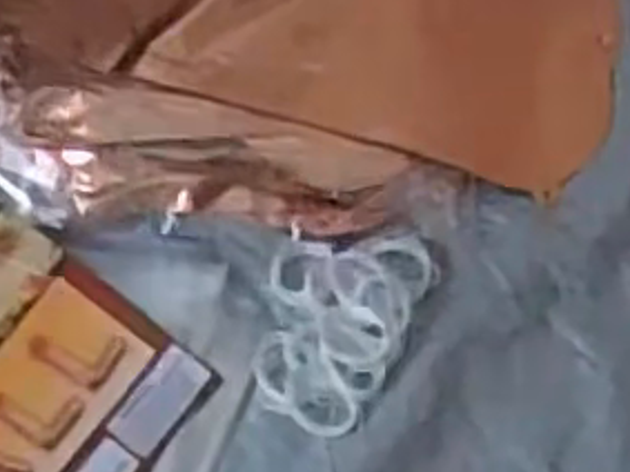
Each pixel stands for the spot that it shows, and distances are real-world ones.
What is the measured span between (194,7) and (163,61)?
0.04 meters

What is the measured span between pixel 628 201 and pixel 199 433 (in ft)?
0.91

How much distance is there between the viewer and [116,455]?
692 millimetres

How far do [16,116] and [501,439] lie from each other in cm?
33.2

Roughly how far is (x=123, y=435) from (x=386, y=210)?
0.626ft

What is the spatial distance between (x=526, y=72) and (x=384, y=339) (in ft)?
0.59

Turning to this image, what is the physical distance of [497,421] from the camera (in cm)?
66.7

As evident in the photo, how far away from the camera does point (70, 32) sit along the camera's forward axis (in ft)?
2.37

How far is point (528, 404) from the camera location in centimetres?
66.9

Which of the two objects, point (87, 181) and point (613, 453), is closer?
point (613, 453)

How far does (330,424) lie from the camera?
0.68 meters

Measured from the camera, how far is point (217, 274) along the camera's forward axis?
0.73 meters

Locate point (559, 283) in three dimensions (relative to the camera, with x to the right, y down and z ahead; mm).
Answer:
(138, 27, 690)

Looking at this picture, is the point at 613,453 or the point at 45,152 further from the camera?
the point at 45,152

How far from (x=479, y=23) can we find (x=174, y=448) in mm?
300

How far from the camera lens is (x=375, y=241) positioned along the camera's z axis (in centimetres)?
70.4

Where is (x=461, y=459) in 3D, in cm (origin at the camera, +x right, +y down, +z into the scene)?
(7.9, 12.0, 66.3)

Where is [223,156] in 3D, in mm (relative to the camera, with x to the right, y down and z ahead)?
(-52, -45, 718)

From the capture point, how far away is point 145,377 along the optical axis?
2.300 ft

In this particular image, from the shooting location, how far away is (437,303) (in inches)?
27.16
